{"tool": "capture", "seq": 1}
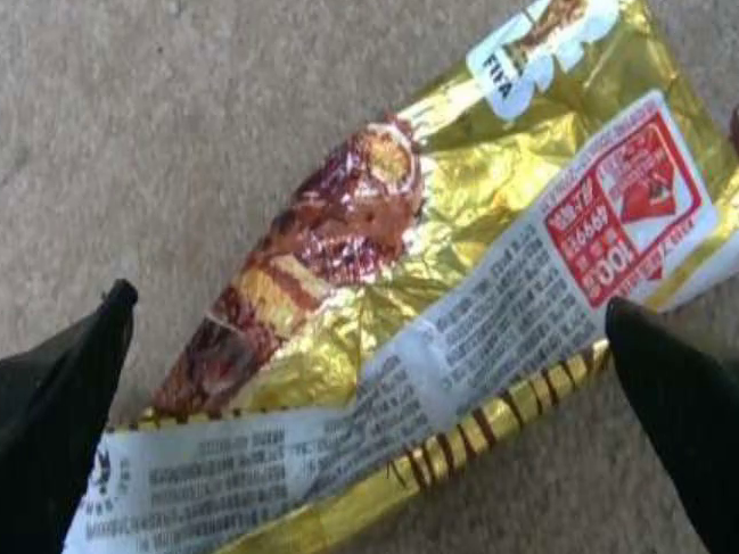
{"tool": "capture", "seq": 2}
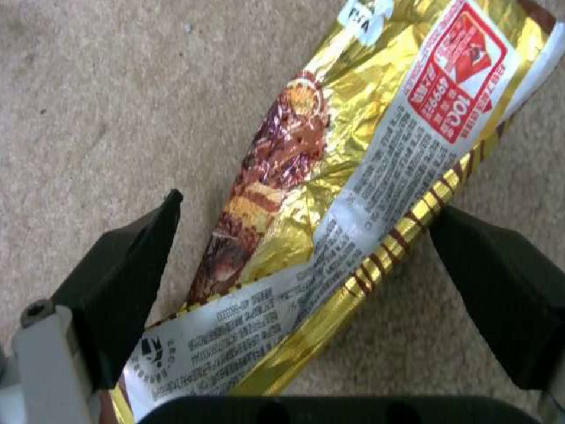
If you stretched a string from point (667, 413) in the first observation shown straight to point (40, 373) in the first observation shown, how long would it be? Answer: Roughly 109 millimetres
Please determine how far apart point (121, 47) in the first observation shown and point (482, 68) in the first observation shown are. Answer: Roughly 119 millimetres
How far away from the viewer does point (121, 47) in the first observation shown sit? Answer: Roughly 181 millimetres
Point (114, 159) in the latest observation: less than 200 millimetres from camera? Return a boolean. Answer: True
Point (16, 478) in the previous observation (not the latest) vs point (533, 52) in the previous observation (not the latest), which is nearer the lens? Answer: Point (16, 478) in the previous observation (not the latest)
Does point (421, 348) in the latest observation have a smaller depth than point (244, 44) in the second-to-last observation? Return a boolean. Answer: True
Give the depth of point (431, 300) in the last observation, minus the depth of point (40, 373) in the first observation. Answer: 32 millimetres
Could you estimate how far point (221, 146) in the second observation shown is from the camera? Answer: Roughly 142 millimetres
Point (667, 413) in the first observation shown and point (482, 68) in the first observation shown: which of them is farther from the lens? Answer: Point (482, 68) in the first observation shown
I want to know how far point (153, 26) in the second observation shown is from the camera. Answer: Roughly 160 millimetres
